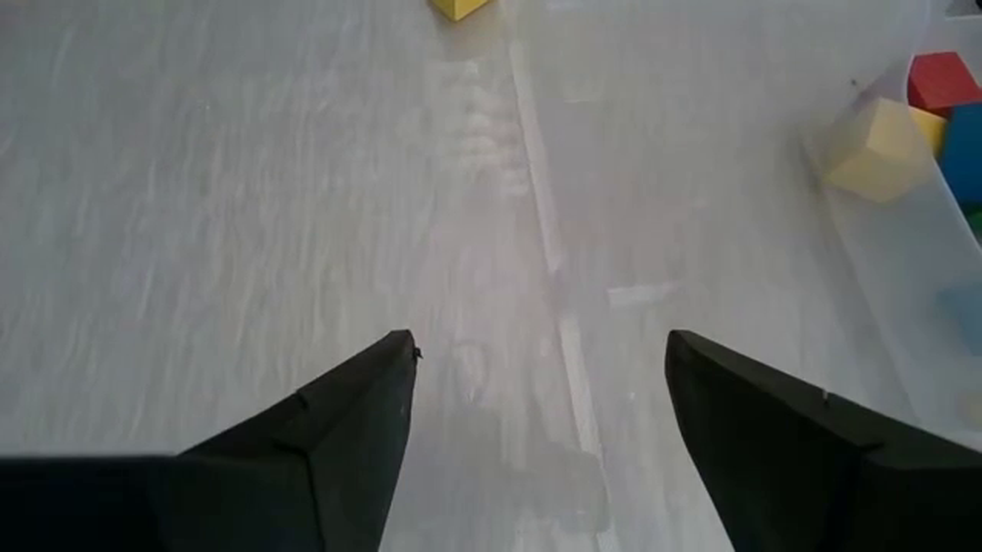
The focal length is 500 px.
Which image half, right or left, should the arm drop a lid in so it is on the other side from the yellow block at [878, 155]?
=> left
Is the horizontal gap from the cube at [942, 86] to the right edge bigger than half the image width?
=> no
